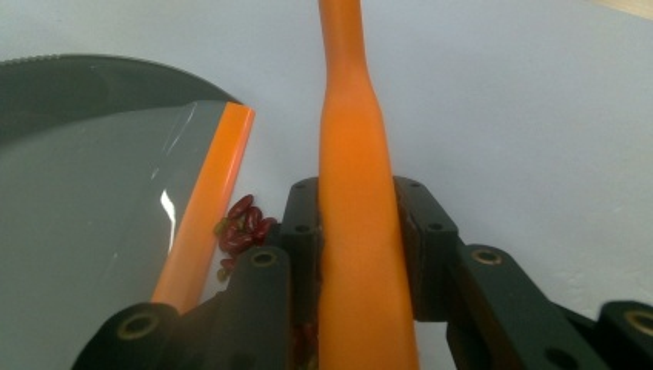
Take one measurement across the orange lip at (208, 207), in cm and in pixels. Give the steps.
True size ≈ 1.8 cm
Opposite edges: (188, 200), (223, 213)
Apparent size = √((223 − 188)² + (213 − 200)²) = 37 px
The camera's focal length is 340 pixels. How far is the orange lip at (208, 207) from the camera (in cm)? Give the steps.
Distance from the camera = focal length × true size ÷ apparent size = 340 × 1.8 ÷ 37 = 16.5 cm
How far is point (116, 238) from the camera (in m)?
0.157
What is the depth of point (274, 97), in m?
0.211
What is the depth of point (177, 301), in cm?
12.5
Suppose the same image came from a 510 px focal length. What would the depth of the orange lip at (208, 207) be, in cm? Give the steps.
Distance from the camera = focal length × true size ÷ apparent size = 510 × 1.8 ÷ 37 = 24.8 cm
